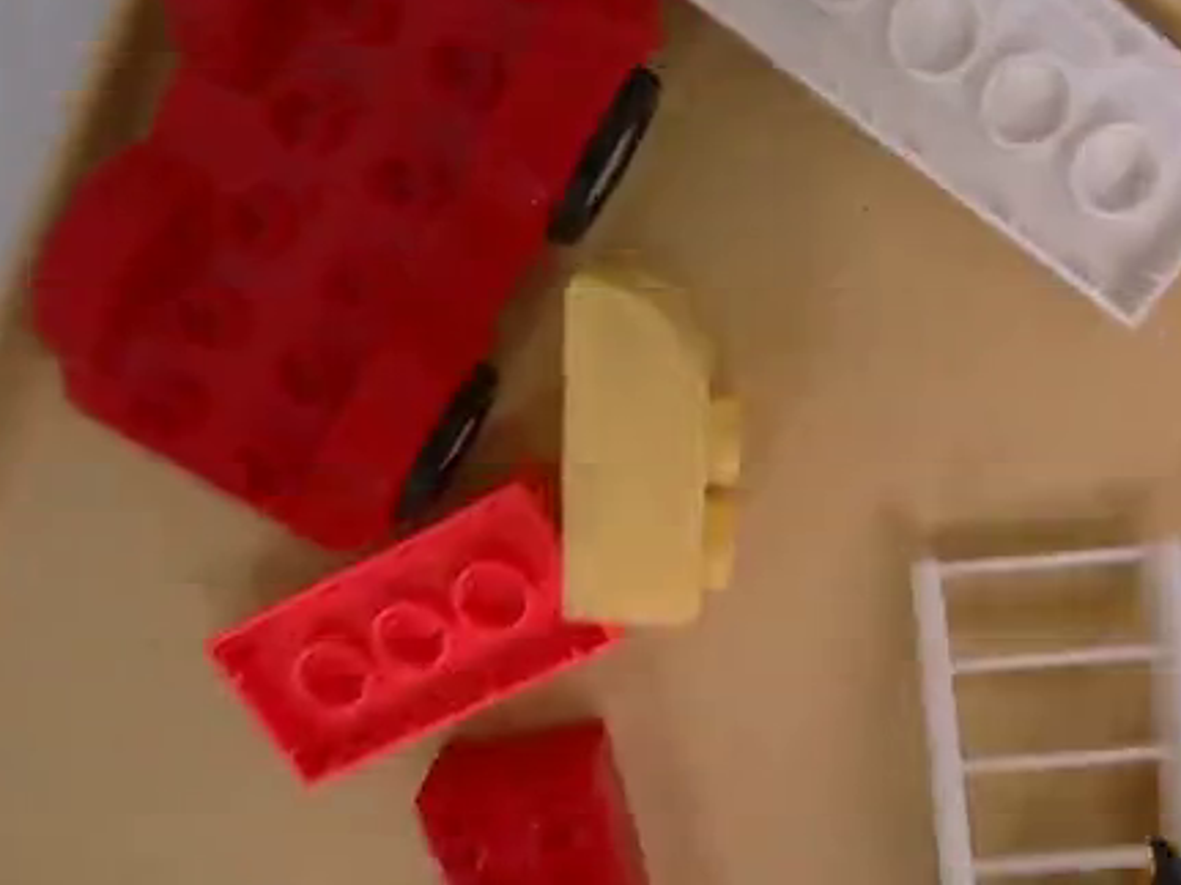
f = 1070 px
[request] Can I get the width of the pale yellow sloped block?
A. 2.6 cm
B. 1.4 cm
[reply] A
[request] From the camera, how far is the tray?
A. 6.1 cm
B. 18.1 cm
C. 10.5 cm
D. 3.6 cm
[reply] B
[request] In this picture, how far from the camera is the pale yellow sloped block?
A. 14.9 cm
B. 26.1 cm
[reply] A
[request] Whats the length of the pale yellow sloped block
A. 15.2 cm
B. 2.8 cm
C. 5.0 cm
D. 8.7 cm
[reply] C
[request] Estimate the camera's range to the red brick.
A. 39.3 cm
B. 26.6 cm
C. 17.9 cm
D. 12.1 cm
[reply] C
